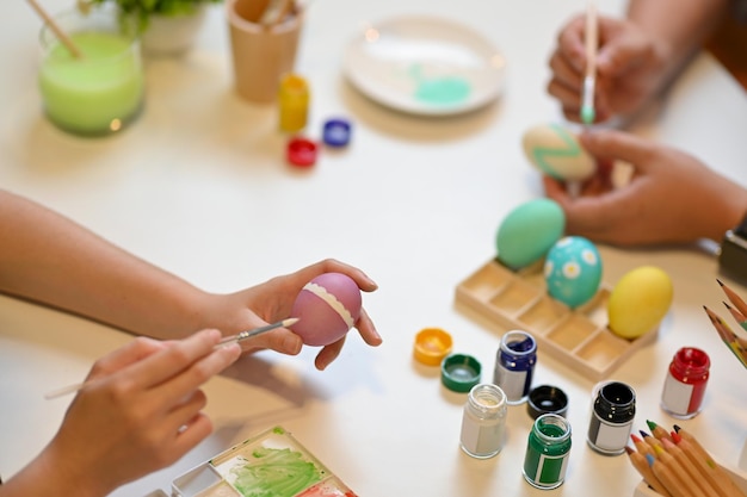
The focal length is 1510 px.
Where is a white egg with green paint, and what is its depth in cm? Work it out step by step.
Position in the image: (557, 153)
Endpoints: (525, 132), (593, 173)
Apparent span = sqrt((593 - 525)^2 + (173 - 132)^2) = 79 px
Actual span: about 5.9 cm
Depth = focal length * actual span / apparent span = 1510 * 5.9 / 79 = 112.8 cm
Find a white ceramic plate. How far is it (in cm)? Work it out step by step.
Position in the image: (425, 66)
Endpoints: (345, 56), (502, 75)
Apparent span = sqrt((502 - 345)^2 + (75 - 56)^2) = 158 px
Actual span: about 13.2 cm
Depth = focal length * actual span / apparent span = 1510 * 13.2 / 158 = 126.2 cm
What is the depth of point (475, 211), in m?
1.12
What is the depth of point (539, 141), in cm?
112.1
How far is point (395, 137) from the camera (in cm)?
119.4
